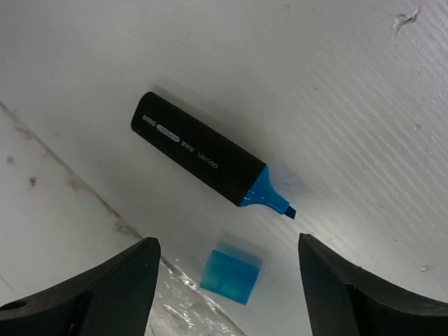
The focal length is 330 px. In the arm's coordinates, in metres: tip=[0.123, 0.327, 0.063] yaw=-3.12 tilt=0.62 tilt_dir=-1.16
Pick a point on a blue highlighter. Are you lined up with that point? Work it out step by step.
Blue highlighter: pixel (198, 161)
Spot straight below the gripper: (248, 214)
Offset right in the image ~ -0.022 m
Offset up in the image ~ 0.032 m
Image right, in the arm's axes = (cos(yaw), sin(yaw)) = (cos(-3.12), sin(-3.12)) = (-1.000, -0.022)
Image up, in the arm's axes = (-sin(yaw), cos(yaw)) = (0.022, -1.000)
Move = offset right * image right + offset up * image up = -0.022 * (-1.000, -0.022) + 0.032 * (0.022, -1.000) = (0.023, -0.032) m
Target = tip + move = (0.123, 0.327) + (0.023, -0.032) = (0.146, 0.295) m
Distance to move = sqrt(0.023**2 + (-0.032)**2) = 0.039 m
Lined up (within 0.02 m)? 0.039 >= 0.02, so no
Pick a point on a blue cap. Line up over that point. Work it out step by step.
Blue cap: pixel (231, 278)
Spot straight below the gripper: (248, 214)
Offset right in the image ~ -0.009 m
Offset up in the image ~ -0.038 m
Image right, in the arm's axes = (cos(yaw), sin(yaw)) = (cos(-3.12), sin(-3.12)) = (-1.000, -0.022)
Image up, in the arm's axes = (-sin(yaw), cos(yaw)) = (0.022, -1.000)
Move = offset right * image right + offset up * image up = -0.009 * (-1.000, -0.022) + (-0.038) * (0.022, -1.000) = (0.008, 0.038) m
Target = tip + move = (0.123, 0.327) + (0.008, 0.038) = (0.131, 0.365) m
Distance to move = sqrt(0.008**2 + 0.038**2) = 0.039 m
Lined up before the move (within 0.02 m)? 0.039 >= 0.02, so no
